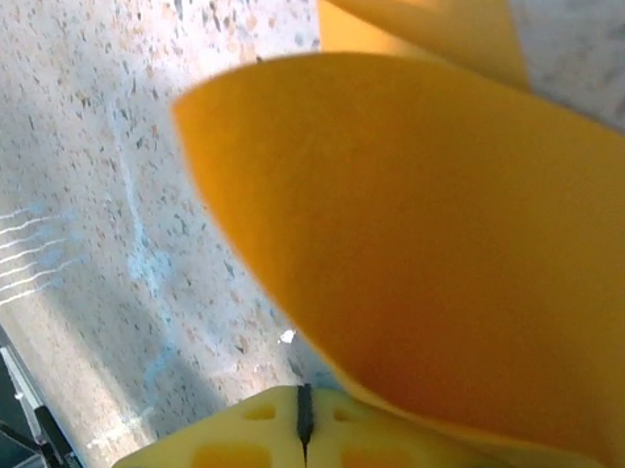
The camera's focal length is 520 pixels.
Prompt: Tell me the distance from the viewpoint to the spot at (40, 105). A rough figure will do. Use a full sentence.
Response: The z-distance from the camera to the spot at (40, 105) is 17 cm.

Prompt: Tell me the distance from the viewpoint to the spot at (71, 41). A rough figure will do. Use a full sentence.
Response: The z-distance from the camera to the spot at (71, 41) is 13 cm.

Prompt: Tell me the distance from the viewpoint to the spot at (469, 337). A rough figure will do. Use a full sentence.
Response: The z-distance from the camera to the spot at (469, 337) is 6 cm.

